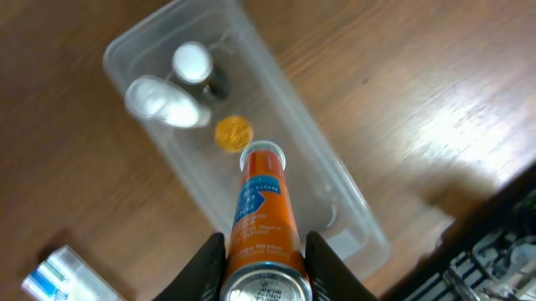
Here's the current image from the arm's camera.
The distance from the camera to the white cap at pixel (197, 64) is 230 millimetres.
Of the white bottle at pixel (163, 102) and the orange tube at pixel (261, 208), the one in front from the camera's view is the orange tube.
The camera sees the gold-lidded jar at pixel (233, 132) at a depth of 298 millimetres.
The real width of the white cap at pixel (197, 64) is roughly 34 millimetres.
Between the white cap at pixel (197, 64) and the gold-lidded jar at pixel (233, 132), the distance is 89 millimetres.
